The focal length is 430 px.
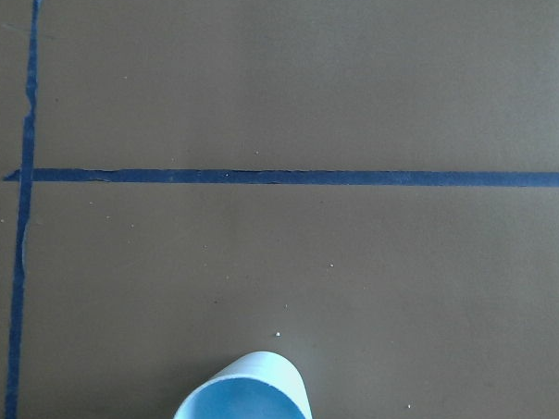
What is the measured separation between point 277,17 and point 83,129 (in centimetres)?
16.7

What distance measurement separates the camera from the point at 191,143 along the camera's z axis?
1.034ft

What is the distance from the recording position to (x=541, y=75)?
11.56 inches

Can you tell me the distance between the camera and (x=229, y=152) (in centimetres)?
31.2

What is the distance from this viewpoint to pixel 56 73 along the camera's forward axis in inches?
12.91

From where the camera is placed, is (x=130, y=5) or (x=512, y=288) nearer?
(x=512, y=288)

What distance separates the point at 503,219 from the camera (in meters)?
0.292

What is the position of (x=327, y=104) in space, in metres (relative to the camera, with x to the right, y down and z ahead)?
(0.034, -0.076, 0.307)

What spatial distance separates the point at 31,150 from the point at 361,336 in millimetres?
282

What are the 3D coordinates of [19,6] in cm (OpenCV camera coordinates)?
(-20.3, -15.9, 33.3)

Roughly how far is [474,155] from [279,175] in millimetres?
137

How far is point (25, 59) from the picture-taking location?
0.331 m

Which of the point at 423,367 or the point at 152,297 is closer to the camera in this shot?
the point at 423,367

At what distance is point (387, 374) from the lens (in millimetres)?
295

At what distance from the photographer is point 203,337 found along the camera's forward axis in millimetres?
309

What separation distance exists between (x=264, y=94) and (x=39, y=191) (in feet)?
0.606

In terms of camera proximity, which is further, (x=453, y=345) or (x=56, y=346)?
(x=56, y=346)

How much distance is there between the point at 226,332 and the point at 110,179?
142 millimetres

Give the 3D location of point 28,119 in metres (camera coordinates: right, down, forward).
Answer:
(-0.192, -0.069, 0.329)

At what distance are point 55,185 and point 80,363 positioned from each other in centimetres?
13.4

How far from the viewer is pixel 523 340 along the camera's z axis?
288 mm
